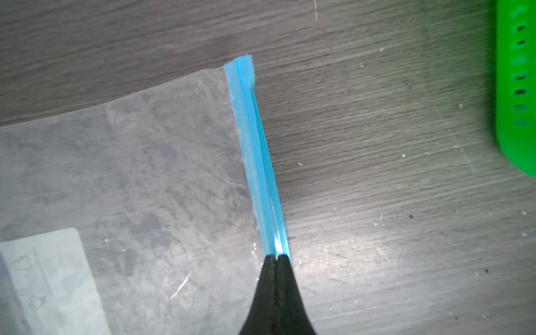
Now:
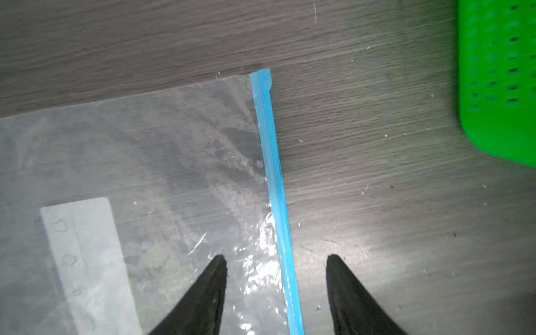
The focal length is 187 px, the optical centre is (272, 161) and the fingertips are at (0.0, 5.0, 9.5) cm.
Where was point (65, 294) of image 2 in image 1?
out of view
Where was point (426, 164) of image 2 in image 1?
[452, 188]
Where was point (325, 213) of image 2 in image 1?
[331, 248]
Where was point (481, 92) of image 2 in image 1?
[528, 104]
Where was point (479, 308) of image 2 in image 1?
out of view
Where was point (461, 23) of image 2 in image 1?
[500, 16]
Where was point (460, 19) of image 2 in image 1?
[499, 10]
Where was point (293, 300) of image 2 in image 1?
out of view
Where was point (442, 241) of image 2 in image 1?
[472, 278]
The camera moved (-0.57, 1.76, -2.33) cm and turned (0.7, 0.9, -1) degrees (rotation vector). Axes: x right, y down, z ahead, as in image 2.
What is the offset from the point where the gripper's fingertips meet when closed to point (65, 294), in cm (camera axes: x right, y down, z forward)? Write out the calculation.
In image 1: out of view, so can't triangulate
Depth by eye: about 14.2 cm
Right of the camera: about -15.7 cm
Down from the camera: about 9.5 cm
Offset = (right, down, depth) - fingertips = (-15.7, 9.5, 14.2) - (0.0, 5.0, 9.5) = (-15.7, 4.5, 4.7) cm
Between the fingers? no
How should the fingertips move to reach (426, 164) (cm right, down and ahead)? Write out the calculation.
In image 1: (452, 188)
Lens distortion: small
Without the rotation = (452, 188) rotated by (-0.7, -0.9, 1) degrees = (446, 193)
Disparity in y = 193 - 164 = 29 px
Pixels from centre = 193 - 161 = 32 px
Depth = (focal length * move down - pixels from centre * move ahead) / disparity = (187 * 1.76 - 32 * (-2.33)) / 29 = (329.12 - (-74.56)) / 29 = 403.68 / 29 = 13.9 cm
Right of the camera = (x - centre x) * depth / focal length = (426 - 272) * 13.9 / 187 = 11.4 cm
Down from the camera = (y - centre y) * depth / focal length = (164 - 161) * 13.9 / 187 = 0.2 cm
Offset = (right, down, depth) - fingertips = (11.4, 0.2, 13.9) - (0.0, 5.0, 9.5) = (11.4, -4.8, 4.4) cm
Between the fingers? no
